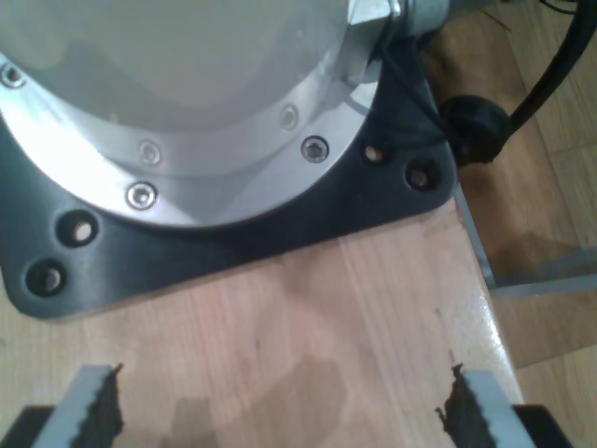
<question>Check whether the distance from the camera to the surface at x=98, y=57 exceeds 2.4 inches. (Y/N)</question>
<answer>Y</answer>
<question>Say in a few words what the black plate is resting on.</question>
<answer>A pale wooden surface</answer>
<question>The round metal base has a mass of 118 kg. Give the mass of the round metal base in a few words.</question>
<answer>118 kg</answer>
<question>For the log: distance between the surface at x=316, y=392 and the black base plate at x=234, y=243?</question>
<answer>2.2 inches</answer>
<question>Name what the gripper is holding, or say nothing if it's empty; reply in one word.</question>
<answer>Nothing</answer>
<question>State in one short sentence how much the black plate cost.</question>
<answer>The photo can't show what the black plate cost.</answer>
